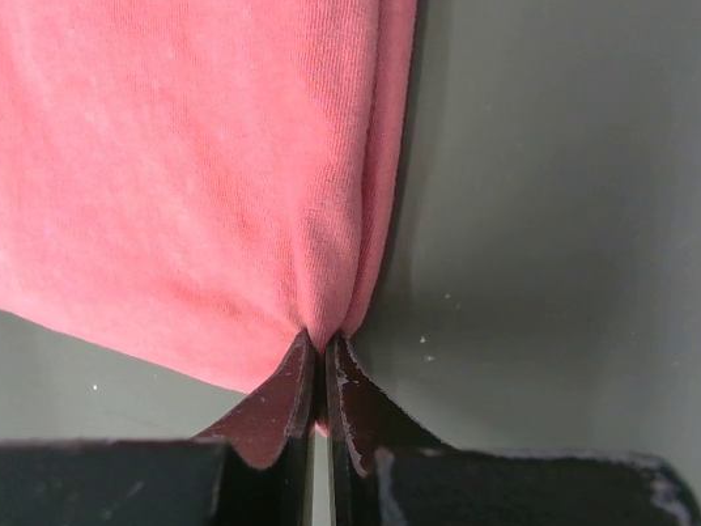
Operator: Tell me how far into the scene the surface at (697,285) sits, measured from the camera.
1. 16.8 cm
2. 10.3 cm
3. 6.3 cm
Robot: 2. 10.3 cm
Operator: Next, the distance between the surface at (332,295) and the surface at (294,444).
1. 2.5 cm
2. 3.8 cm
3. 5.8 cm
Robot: 3. 5.8 cm
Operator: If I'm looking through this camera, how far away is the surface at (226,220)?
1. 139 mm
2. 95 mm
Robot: 1. 139 mm
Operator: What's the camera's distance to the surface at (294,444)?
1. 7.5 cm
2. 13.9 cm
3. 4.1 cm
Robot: 1. 7.5 cm
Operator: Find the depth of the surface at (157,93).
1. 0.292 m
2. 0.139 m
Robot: 2. 0.139 m
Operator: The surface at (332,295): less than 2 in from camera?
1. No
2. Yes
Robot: 1. No
